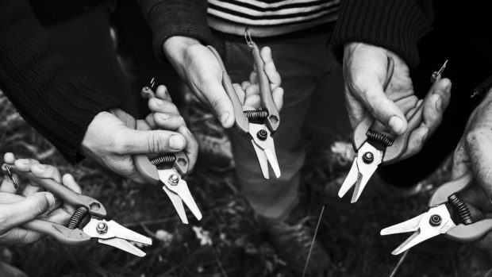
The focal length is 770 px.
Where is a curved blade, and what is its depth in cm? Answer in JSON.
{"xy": [123, 246], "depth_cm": 81.2}
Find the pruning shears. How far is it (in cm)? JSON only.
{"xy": [259, 117], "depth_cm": 84.6}
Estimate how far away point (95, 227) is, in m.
0.82
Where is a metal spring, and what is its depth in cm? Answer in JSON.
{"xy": [460, 209], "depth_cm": 78.6}
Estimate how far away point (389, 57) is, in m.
0.86
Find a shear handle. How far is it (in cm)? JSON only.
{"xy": [65, 193], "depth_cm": 83.6}
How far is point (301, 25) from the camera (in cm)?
95.0
